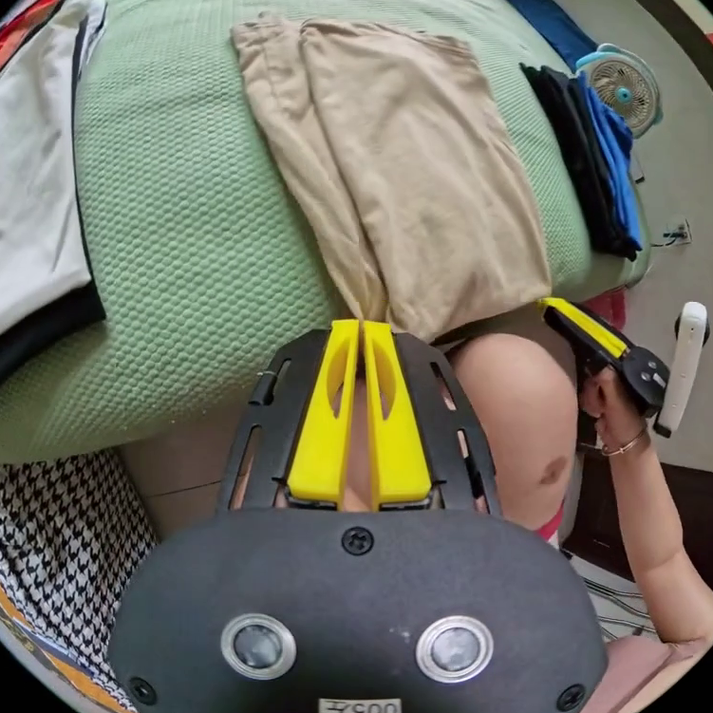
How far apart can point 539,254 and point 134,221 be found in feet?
1.31

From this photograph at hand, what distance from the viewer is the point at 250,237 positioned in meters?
0.18

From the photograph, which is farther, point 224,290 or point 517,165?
point 517,165

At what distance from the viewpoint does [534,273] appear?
26.1 cm

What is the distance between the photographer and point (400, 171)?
0.665 ft

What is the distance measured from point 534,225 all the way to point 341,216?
239 millimetres

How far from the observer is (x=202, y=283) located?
6.78 inches

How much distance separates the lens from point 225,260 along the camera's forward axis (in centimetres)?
17.6

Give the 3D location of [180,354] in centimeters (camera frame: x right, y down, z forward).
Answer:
(-13.1, 0.0, 17.5)

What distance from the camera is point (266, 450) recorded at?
7.3 centimetres

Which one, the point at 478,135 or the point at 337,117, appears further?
the point at 478,135

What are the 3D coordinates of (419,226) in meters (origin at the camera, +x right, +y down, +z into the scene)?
(0.054, -0.111, 0.209)

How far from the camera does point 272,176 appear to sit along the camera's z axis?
0.568ft

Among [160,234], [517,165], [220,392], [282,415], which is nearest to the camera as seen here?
[282,415]

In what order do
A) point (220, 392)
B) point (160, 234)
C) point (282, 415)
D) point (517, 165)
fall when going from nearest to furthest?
point (282, 415), point (160, 234), point (220, 392), point (517, 165)

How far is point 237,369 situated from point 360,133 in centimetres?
23.1

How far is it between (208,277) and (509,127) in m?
0.43

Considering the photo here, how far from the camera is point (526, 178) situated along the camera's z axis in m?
0.25

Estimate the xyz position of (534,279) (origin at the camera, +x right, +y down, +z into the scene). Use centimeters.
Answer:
(20.9, -8.7, 26.2)

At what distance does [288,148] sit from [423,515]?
24.0 centimetres

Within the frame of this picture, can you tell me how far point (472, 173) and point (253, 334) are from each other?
271mm

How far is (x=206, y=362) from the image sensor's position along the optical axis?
0.606 ft
